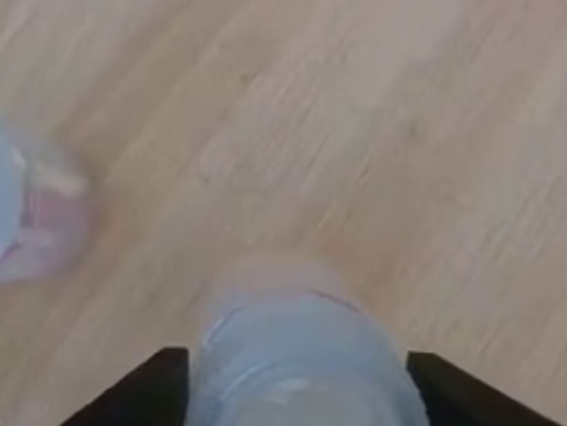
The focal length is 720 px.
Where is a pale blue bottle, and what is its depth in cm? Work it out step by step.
Position in the image: (308, 420)
Edges: (194, 395), (425, 425)
Size in the image = √((425 - 194)² + (425 - 395)²) = 233 px
True size ≈ 3.0 cm
Depth = focal length · true size / size in the image = 720 · 3.0 / 233 = 9.3 cm
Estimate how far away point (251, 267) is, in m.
0.162
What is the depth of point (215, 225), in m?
0.162
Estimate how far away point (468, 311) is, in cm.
15.8
